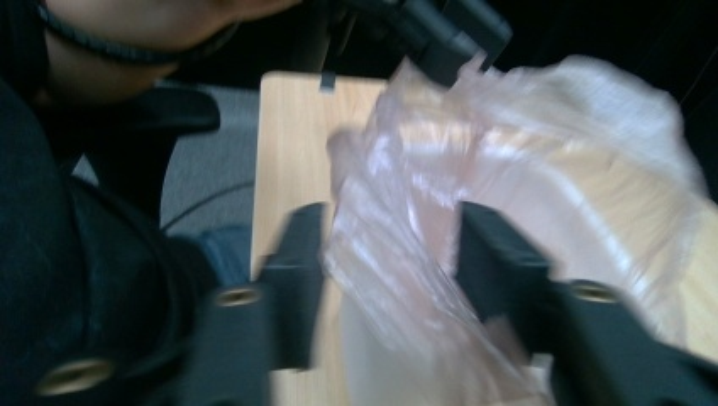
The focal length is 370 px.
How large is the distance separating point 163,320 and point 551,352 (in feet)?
0.82

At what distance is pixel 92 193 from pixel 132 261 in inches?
3.96

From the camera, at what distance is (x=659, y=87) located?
126.2 cm

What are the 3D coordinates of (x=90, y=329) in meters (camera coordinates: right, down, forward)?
(-0.141, 0.067, 0.192)

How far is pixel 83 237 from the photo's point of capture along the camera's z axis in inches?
8.57

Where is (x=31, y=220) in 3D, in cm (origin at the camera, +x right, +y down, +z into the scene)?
(-17.7, 1.0, 19.7)

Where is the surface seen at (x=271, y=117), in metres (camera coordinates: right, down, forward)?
(-0.108, -0.107, 0.461)

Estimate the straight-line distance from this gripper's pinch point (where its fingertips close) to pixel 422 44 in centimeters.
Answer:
10.2

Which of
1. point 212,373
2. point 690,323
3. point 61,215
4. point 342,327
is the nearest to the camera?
point 212,373

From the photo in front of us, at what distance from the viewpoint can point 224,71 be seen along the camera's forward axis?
1.34m

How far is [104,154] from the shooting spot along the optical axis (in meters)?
0.42

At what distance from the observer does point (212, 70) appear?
1338 mm

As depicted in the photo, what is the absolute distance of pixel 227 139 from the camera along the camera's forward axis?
1.43 m

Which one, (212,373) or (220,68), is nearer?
(212,373)

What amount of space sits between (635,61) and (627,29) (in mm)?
115

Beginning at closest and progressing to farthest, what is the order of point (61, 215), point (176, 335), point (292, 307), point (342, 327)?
point (292, 307), point (61, 215), point (176, 335), point (342, 327)

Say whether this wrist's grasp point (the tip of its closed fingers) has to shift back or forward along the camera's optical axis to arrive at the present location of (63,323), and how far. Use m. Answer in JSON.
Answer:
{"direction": "forward", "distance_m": 0.073}

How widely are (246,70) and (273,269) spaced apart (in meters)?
1.41

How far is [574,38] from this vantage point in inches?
49.58

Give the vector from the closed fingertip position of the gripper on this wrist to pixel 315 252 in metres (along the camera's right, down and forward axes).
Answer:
(-0.018, 0.004, -0.034)

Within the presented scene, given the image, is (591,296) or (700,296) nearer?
(591,296)

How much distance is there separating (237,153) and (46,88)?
1062 mm

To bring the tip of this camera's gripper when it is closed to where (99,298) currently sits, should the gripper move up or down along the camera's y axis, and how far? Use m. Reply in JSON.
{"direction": "down", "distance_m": 0.046}

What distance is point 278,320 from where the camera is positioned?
72 mm

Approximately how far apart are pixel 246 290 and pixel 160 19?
0.994 feet

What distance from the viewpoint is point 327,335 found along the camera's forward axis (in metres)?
0.28

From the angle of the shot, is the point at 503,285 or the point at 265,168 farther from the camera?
the point at 265,168
